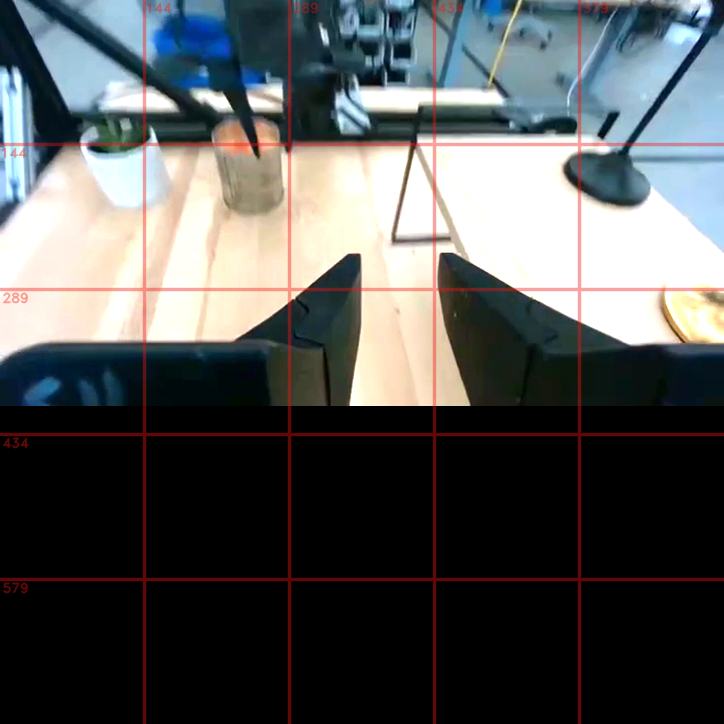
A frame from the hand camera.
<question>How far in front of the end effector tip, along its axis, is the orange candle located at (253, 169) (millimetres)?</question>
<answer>303 mm</answer>
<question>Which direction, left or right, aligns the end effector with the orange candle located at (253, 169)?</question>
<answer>Left</answer>
